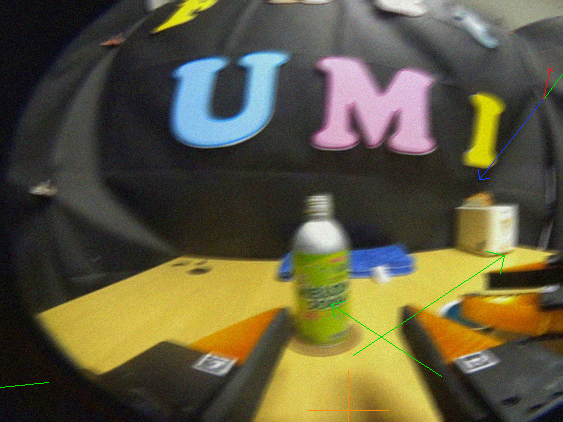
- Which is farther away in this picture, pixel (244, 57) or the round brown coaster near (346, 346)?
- pixel (244, 57)
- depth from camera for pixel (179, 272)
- 0.563 metres
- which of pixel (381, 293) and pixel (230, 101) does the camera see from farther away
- pixel (230, 101)
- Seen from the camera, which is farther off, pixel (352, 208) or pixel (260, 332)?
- pixel (352, 208)
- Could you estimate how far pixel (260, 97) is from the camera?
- 0.530 metres
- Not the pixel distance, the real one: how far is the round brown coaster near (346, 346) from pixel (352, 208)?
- 0.432 metres
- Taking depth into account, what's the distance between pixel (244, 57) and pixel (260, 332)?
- 0.701 metres
